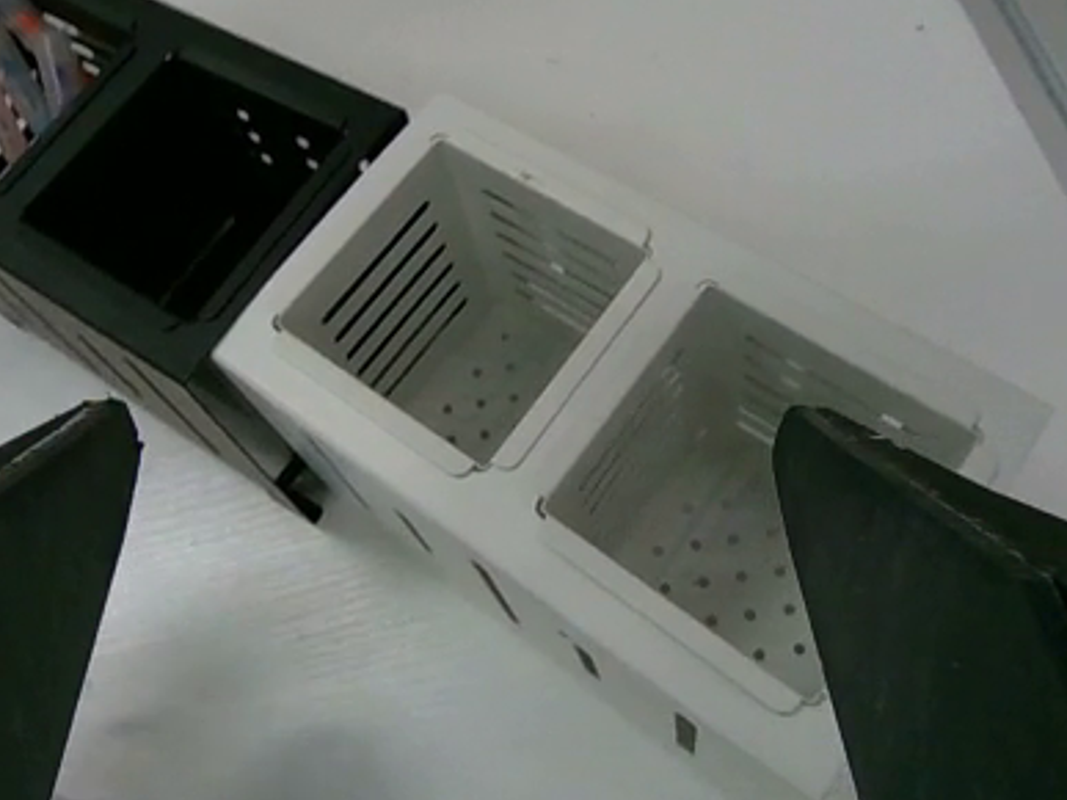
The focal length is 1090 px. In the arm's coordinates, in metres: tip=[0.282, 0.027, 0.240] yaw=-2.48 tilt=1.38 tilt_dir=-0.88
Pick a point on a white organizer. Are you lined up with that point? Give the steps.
White organizer: at (596, 473)
Spot straight below the gripper: (553, 638)
Offset right in the picture ≈ 0.013 m
Offset up in the picture ≈ 0.042 m
Picture right, in the arm's axes = (cos(yaw), sin(yaw)) = (cos(-2.48), sin(-2.48)) = (-0.789, -0.614)
Picture up, in the arm's axes = (-sin(yaw), cos(yaw)) = (0.614, -0.789)
Move = offset right · picture right + offset up · picture up = 0.013 · (-0.789, -0.614) + 0.042 · (0.614, -0.789) = (0.016, -0.041) m
New position = tip + move = (0.282, 0.027) + (0.016, -0.041) = (0.298, -0.014) m
Length of the move = √(0.016² + (-0.041)²) = 0.044 m
Lined up (within 0.02 m)? 0.044 ≥ 0.02, so no
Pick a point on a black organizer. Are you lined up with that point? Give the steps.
Black organizer: at (147, 213)
Spot straight below the gripper: (553, 638)
Offset right in the picture ≈ -0.138 m
Offset up in the picture ≈ 0.153 m
Picture right, in the arm's axes = (cos(yaw), sin(yaw)) = (cos(-2.48), sin(-2.48)) = (-0.789, -0.614)
Picture up, in the arm's axes = (-sin(yaw), cos(yaw)) = (0.614, -0.789)
Move = offset right · picture right + offset up · picture up = -0.138 · (-0.789, -0.614) + 0.153 · (0.614, -0.789) = (0.203, -0.036) m
New position = tip + move = (0.282, 0.027) + (0.203, -0.036) = (0.485, -0.009) m
Length of the move = √(0.203² + (-0.036)²) = 0.206 m
Lined up (within 0.02 m)? 0.206 ≥ 0.02, so no
